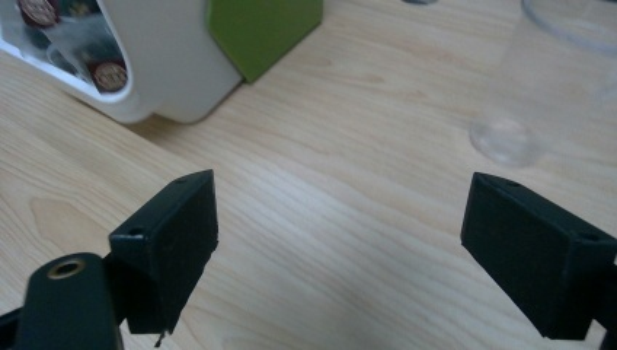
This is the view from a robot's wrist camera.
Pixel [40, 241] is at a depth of 7 inches.
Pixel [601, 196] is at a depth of 8 inches.
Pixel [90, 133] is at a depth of 9 inches.
